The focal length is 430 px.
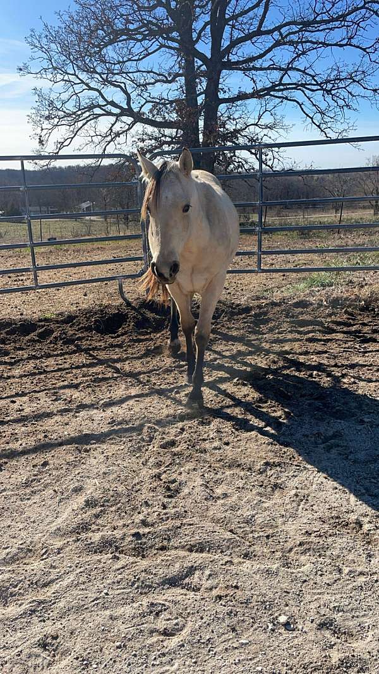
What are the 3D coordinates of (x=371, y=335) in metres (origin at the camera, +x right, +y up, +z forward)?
(2.12, 0.02, 5.06)

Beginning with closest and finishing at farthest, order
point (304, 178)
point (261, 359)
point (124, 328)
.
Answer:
point (261, 359), point (124, 328), point (304, 178)

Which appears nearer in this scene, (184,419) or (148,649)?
(148,649)

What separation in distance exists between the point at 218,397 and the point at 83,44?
12.0 metres

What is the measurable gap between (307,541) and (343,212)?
27419mm

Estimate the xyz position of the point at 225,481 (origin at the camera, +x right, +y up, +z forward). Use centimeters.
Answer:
(22, -86, 259)

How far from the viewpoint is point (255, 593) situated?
1.83 metres

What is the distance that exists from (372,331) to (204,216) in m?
2.73

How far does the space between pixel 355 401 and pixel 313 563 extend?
1.81 m

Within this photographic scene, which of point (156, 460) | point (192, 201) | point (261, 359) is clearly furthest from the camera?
point (261, 359)

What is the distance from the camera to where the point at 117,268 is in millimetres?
9680

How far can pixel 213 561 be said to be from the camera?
2014 mm

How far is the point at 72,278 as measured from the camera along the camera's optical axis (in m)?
8.43

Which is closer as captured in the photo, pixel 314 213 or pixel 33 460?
pixel 33 460

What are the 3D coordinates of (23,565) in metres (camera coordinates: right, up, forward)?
(-0.78, -1.08, 2.05)

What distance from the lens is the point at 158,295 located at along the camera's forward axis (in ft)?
21.9

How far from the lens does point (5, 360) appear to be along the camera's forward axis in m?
4.71

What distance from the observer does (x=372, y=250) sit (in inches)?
253

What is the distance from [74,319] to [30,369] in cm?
152

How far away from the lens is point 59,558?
6.79 feet

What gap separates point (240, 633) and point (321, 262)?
8.33 metres

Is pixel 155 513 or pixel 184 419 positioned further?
pixel 184 419

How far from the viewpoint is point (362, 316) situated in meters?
5.72
